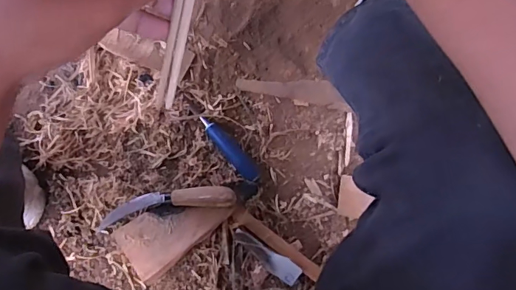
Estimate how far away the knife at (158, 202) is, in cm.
64.2
